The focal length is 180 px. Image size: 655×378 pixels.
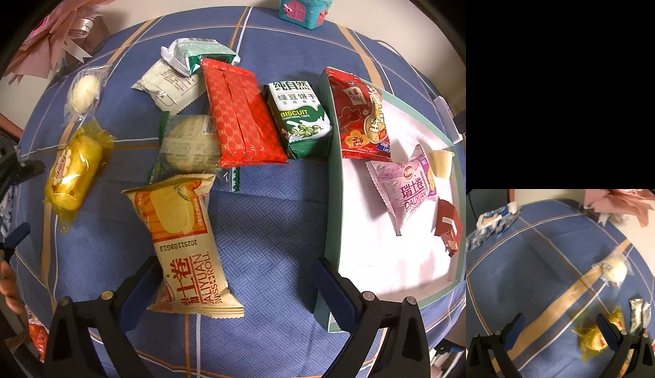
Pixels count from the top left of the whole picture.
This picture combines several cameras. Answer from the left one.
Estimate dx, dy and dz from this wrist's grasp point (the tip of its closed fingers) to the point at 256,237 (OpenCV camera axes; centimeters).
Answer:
(1.4, -1.2, -0.1)

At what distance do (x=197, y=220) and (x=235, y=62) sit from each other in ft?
0.549

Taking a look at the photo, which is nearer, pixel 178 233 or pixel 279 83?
pixel 178 233

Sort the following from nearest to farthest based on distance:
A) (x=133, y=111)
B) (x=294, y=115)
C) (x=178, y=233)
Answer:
1. (x=178, y=233)
2. (x=294, y=115)
3. (x=133, y=111)

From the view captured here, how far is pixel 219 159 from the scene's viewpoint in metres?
0.117

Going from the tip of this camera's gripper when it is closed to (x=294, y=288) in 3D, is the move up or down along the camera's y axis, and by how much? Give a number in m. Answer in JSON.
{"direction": "down", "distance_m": 0.027}

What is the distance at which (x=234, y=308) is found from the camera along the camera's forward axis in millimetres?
97

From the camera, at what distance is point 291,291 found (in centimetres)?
12.0

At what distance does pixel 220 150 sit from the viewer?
0.110 m

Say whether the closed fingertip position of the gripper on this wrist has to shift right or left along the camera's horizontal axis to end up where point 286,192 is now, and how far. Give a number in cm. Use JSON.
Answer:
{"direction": "right", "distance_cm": 3.7}

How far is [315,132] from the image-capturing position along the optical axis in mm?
114

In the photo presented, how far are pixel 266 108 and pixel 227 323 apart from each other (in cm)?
17.8

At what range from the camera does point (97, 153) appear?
0.432ft

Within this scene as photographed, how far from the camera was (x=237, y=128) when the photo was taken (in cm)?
11.7

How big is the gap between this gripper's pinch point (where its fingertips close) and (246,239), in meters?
0.013

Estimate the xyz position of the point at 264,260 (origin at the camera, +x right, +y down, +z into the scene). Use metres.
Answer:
(0.021, 0.041, 0.125)

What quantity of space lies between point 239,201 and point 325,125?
88 millimetres

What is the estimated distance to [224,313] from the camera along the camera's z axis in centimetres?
9.6

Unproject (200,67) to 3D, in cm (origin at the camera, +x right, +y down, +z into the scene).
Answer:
(-3.4, -12.8, 12.9)

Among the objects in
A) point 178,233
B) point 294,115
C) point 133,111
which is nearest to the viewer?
point 178,233

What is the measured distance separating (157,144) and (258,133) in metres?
0.089

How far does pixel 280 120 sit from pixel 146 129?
122mm

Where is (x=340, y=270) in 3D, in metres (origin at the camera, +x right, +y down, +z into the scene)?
(0.084, 0.053, 0.119)

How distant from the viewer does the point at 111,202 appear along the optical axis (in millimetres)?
137

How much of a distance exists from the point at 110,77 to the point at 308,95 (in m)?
0.274

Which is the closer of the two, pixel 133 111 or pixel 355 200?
pixel 355 200

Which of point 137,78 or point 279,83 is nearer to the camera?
point 279,83
